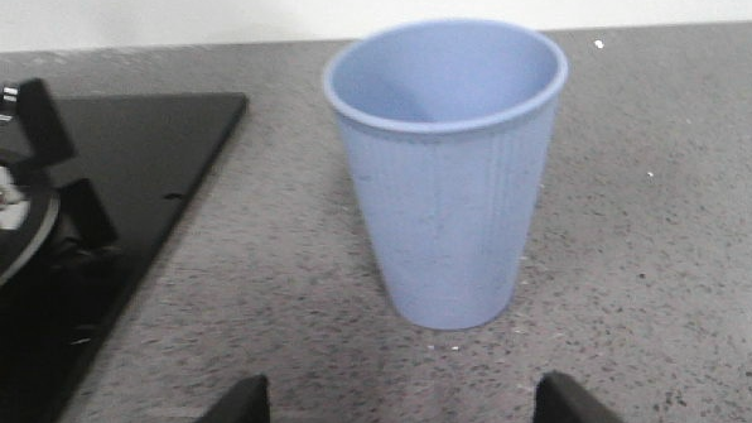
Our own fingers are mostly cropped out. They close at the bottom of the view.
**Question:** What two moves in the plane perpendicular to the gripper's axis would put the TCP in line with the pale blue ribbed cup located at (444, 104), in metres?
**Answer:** The gripper should go 0.014 metres right and 0.037 metres up.

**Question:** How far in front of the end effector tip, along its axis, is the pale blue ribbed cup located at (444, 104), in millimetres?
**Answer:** 163 millimetres.

